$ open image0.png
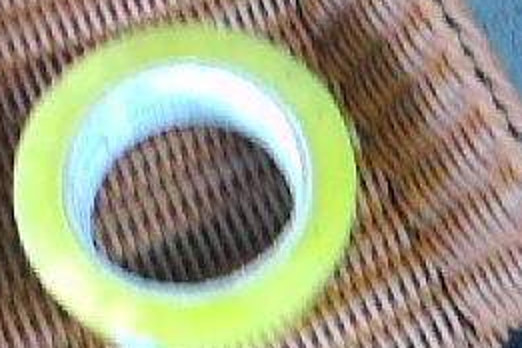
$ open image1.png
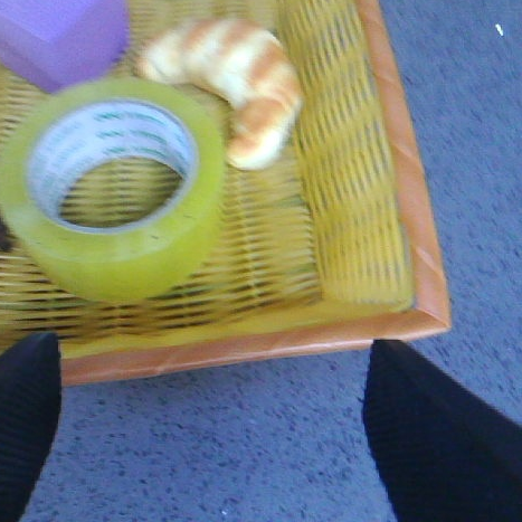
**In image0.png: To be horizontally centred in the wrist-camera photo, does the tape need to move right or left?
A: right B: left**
A: right

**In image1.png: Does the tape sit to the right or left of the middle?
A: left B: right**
A: left

